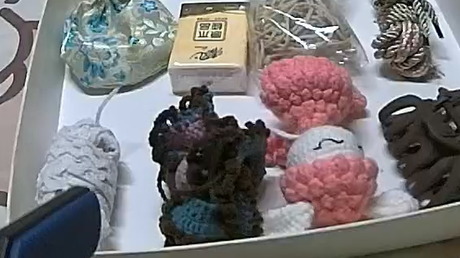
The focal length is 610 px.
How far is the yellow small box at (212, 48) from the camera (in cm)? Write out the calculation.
True size ≈ 5.4 cm
Edges: (173, 48), (247, 48)
Size in the image = 247 - 173 = 74 px
Depth = focal length × true size / size in the image = 610 × 5.4 / 74 = 44.5 cm
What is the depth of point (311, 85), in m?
0.359
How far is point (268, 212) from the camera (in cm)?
32.5
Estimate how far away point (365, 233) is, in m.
0.307
